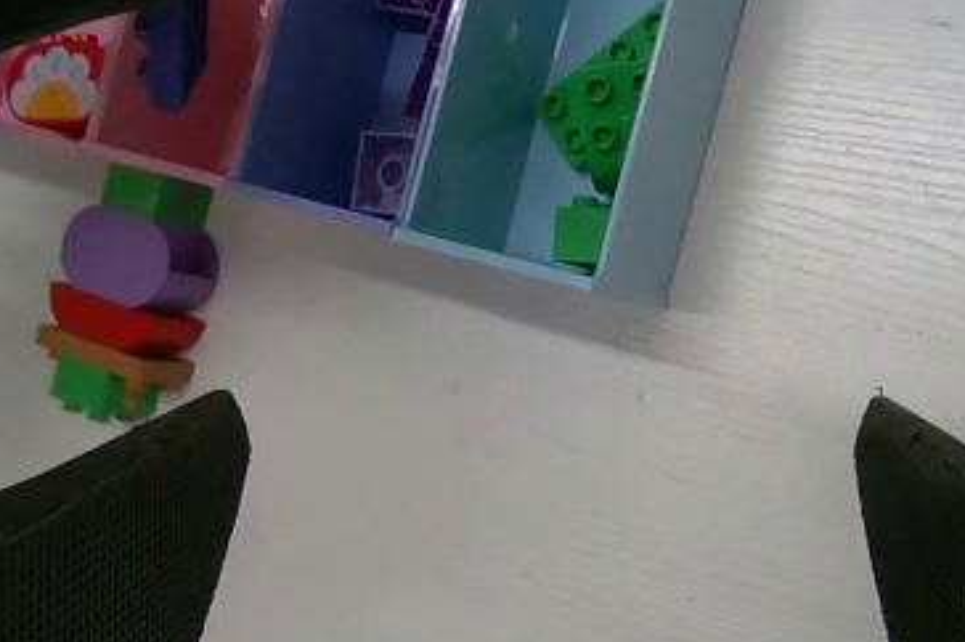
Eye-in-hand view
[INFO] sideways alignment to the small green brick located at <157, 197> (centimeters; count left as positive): 18.0
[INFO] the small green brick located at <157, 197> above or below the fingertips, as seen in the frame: above
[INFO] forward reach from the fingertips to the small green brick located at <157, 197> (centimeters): 23.1
